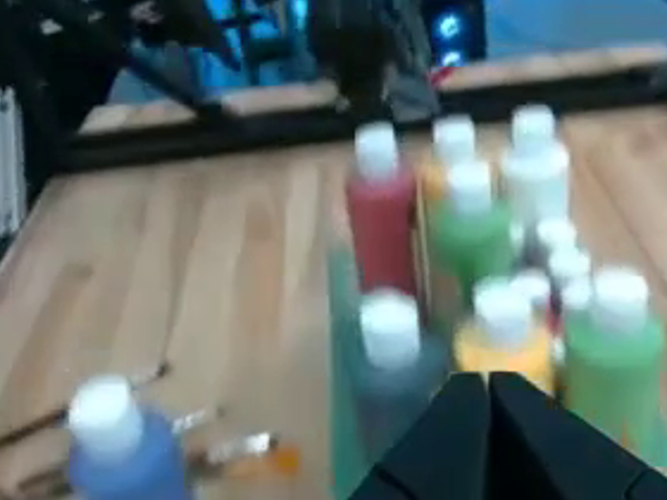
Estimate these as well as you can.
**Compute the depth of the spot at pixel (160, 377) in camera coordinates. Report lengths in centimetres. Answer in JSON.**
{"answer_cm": 60.1}

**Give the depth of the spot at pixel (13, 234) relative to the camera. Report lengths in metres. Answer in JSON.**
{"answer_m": 0.819}

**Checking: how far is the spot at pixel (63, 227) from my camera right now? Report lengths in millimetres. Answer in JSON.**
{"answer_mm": 818}

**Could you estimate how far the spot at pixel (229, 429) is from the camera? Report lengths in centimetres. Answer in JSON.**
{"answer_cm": 54.3}

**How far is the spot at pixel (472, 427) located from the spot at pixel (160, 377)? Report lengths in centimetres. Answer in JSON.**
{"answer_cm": 54.3}

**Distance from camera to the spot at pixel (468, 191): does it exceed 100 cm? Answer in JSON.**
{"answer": false}

